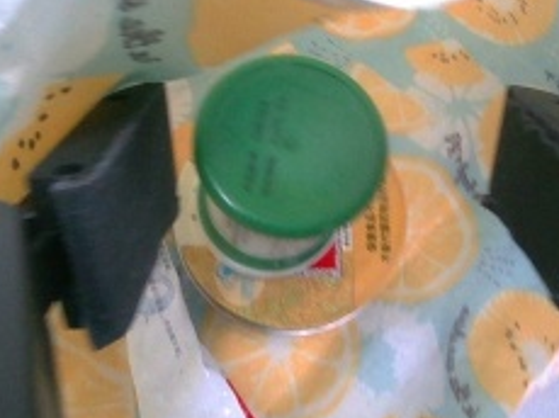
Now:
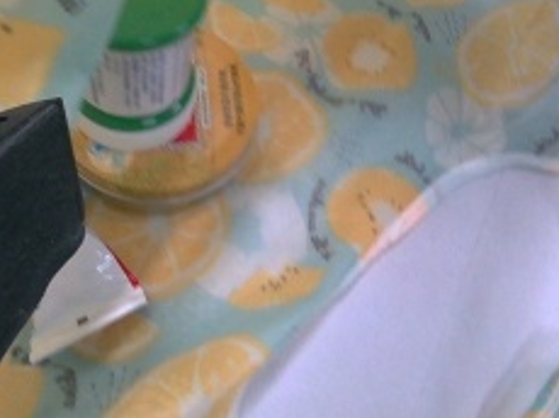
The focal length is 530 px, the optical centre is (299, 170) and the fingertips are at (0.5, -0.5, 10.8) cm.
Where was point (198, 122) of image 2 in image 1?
[337, 244]
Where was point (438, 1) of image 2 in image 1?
out of view
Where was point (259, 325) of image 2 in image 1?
out of view
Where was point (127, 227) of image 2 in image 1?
[246, 343]
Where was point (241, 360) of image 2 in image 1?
out of view
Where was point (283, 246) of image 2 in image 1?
[417, 388]
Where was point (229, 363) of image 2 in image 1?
out of view
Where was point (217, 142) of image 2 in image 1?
[358, 269]
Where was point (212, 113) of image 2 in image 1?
[354, 231]
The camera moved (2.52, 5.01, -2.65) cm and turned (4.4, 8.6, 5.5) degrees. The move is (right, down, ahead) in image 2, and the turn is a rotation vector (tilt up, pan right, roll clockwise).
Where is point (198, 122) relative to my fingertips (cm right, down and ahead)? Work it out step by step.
Match in image 1: (337, 244)
Lens distortion: small
Corrected for the turn = (337, 244) rotated by (-4.4, -8.6, -5.5) degrees = (266, 286)
Parallax in y = 286 − 122 = 164 px
Pixels from centre = 286 − 170 = 116 px
Depth = (focal length × move down − pixels from centre × move ahead) ÷ parallax = (530 × 5.01 − 116 × (-2.65)) ÷ 164 = (2655.3 − (-307.4)) ÷ 164 = 2962.7 ÷ 164 = 18.1 cm
Right of the camera = (x − centre x) × depth ÷ focal length = (198 − 299) × 18.1 ÷ 530 = -3.4 cm
Down from the camera = (y − centre y) × depth ÷ focal length = (122 − 170) × 18.1 ÷ 530 = -1.6 cm
From the fingertips = (right, down, depth) − fingertips = (-3.4, -1.6, 18.1) − (0.5, -0.5, 10.8) = (-3.9, -1.1, 7.3) cm
Between the fingers? no
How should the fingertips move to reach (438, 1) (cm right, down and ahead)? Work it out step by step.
Match in image 1: out of view, so can't triangulate
Estimated depth ≈ 24.9 cm
Right of the camera = (x − centre x) × depth ÷ focal length = (438 − 299) × 24.9 ÷ 530 = 6.5 cm
Down from the camera = (y − centre y) × depth ÷ focal length = (1 − 170) × 24.9 ÷ 530 = -7.9 cm
From the fingertips = (right, down, depth) − fingertips = (6.5, -7.9, 24.9) − (0.5, -0.5, 10.8) = (6.0, -7.4, 14.1) cm
Between the fingers? no
